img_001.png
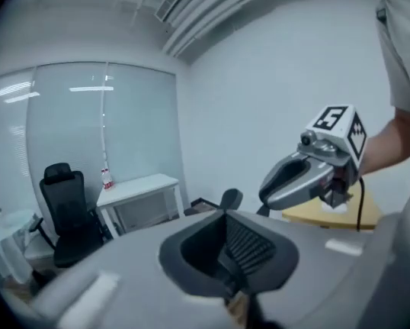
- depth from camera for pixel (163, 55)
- Pixel (163, 55) has a depth from the camera of 51.7 inches.
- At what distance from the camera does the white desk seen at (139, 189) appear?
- The picture puts the white desk seen at (139, 189) at a depth of 41.2 inches.
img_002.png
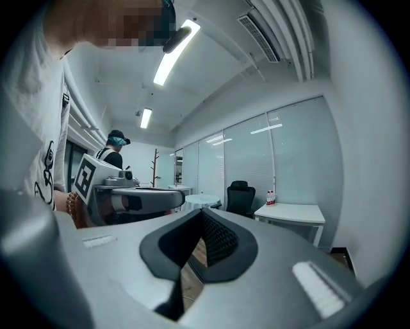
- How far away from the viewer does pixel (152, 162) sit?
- From the lens, pixel (152, 162) is about 149.2 inches away.
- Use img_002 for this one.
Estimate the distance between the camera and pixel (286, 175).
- The depth of pixel (286, 175) is 46.4 inches.
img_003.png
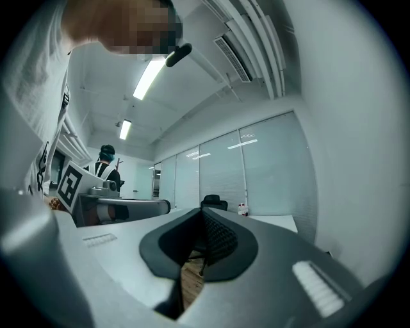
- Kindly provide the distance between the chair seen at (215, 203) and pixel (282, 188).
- The distance from the chair seen at (215, 203) to pixel (282, 188) is 40.6 inches.
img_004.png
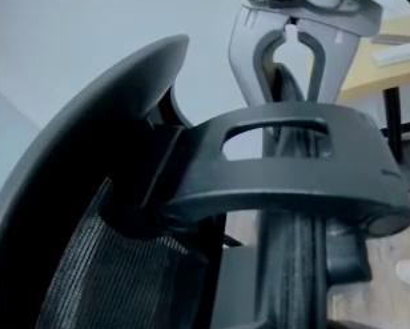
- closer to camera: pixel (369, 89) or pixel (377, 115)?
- Comparing how far pixel (369, 89) and pixel (377, 115) are from the camera, the nearer is pixel (369, 89).
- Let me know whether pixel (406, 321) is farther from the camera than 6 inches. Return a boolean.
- True
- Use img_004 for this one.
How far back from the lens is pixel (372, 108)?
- The camera is separated from pixel (372, 108) by 35.7 inches.
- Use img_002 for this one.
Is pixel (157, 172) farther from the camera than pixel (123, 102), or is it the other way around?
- Of pixel (157, 172) and pixel (123, 102), the camera is farther from pixel (157, 172).
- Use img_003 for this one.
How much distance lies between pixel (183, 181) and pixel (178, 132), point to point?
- The estimated distance from pixel (178, 132) to pixel (183, 181) is 63.5 inches.
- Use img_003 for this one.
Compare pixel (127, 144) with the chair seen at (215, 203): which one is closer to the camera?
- When pixel (127, 144) and the chair seen at (215, 203) are compared by distance to the camera, the closer is the chair seen at (215, 203).
